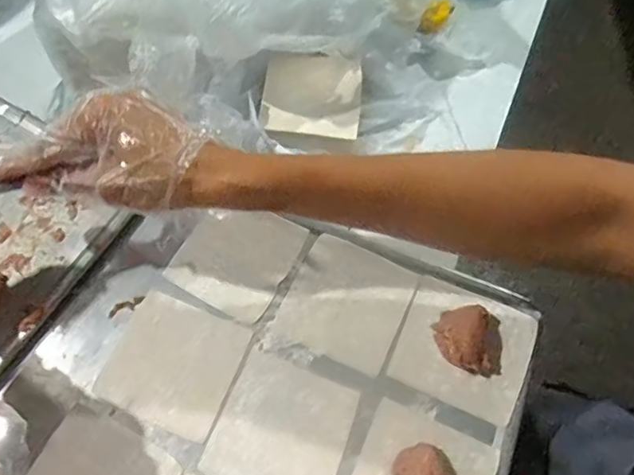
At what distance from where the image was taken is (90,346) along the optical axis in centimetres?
37.1

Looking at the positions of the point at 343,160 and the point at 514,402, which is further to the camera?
the point at 514,402

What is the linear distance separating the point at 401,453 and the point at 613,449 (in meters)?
0.14

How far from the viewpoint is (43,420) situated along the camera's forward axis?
347mm

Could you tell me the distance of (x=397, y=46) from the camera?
0.48m

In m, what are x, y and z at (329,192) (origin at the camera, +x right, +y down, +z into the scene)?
(0.007, -0.025, 0.312)

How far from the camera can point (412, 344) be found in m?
0.38

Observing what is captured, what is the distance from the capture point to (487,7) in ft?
1.78

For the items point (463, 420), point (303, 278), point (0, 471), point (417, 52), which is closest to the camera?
point (0, 471)

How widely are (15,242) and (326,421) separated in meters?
0.25

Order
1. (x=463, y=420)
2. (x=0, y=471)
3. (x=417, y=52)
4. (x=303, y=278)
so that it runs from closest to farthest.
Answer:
(x=0, y=471)
(x=463, y=420)
(x=303, y=278)
(x=417, y=52)

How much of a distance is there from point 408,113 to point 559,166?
0.19m

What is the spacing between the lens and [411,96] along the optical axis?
0.47 metres

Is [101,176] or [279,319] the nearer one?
[101,176]

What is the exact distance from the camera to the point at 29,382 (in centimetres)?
35.9

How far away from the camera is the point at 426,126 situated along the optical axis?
1.550ft

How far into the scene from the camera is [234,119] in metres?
0.42

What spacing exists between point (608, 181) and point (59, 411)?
13.56 inches

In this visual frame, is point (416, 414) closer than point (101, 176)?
No

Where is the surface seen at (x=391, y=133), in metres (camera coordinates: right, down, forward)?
(0.061, -0.086, 0.465)

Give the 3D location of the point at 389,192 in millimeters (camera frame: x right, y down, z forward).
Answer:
(40, -25, 311)

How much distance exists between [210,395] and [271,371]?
41 mm
